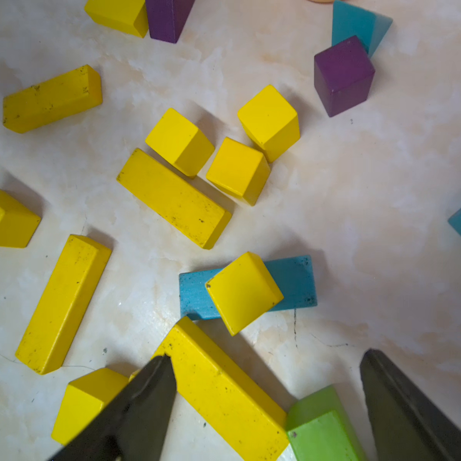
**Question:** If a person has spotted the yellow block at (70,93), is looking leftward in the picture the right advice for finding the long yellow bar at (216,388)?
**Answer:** no

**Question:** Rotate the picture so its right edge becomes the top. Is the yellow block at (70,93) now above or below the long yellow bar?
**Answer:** below

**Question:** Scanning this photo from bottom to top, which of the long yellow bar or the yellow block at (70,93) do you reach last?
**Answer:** the yellow block

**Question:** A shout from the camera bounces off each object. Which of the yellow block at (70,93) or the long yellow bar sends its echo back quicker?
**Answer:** the long yellow bar

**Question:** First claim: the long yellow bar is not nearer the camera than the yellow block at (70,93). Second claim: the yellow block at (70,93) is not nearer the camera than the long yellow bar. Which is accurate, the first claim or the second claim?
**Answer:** the second claim

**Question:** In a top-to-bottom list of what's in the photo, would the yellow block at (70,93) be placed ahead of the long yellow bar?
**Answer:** yes

